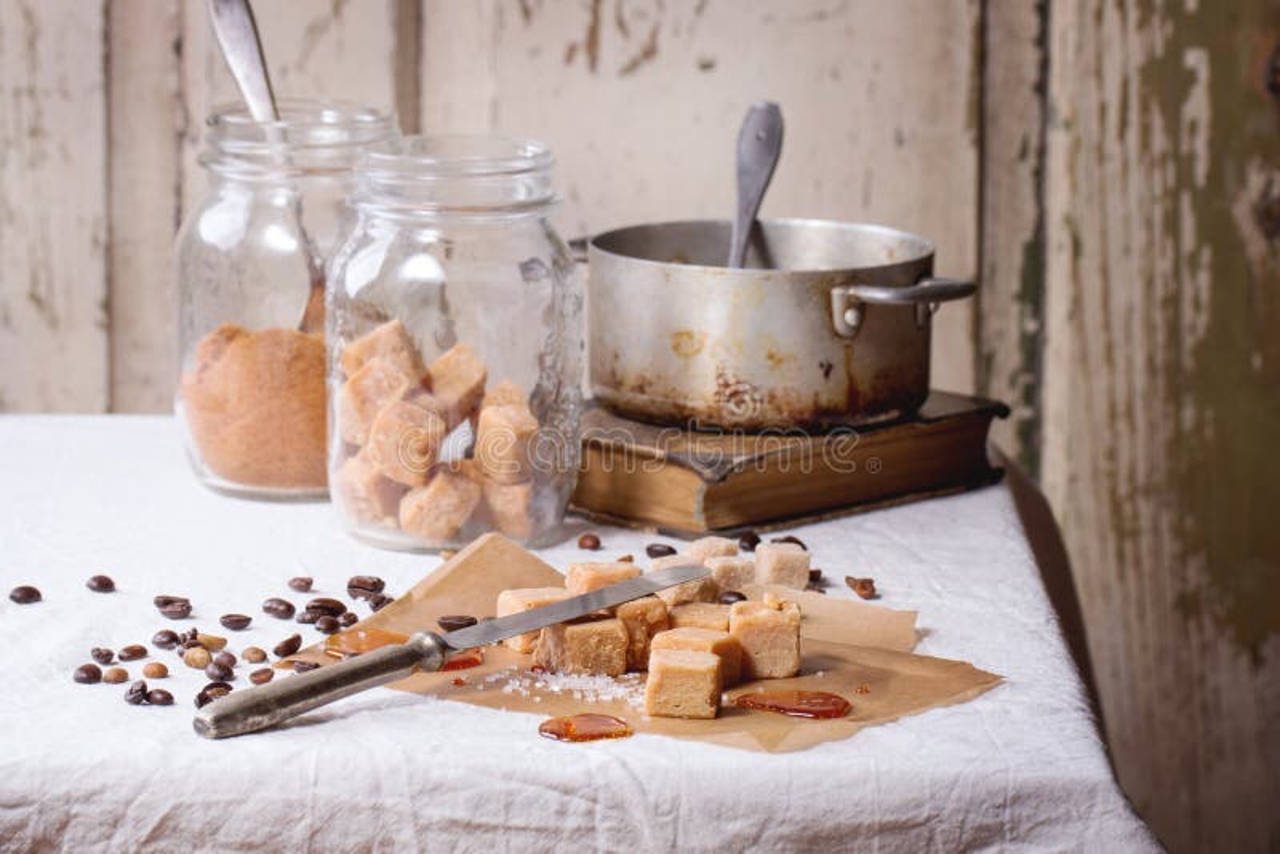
Judging by the image, how wide do you think the glass jar with sugar cubes at x=455, y=347 is?
About 105 millimeters
Which is the far one, the vintage knife or the glass jar with brown sugar at x=263, y=295?
The glass jar with brown sugar
Tell me the distance from the camera to the glass jar with sugar cubes at x=455, y=347.
About 1072 millimeters
I'd like to know the distance between the glass jar with sugar cubes at x=455, y=347 and the parchment paper at x=824, y=650.
About 220 millimeters
Out of the old book and the parchment paper, which is closer in?
The parchment paper
Roughly how long would you say the vintage knife is?
About 184 millimeters
Measure longest side of the glass jar with brown sugar at x=263, y=295.
About 176 millimeters
How much does the parchment paper measure along its longest side?
About 260 millimeters
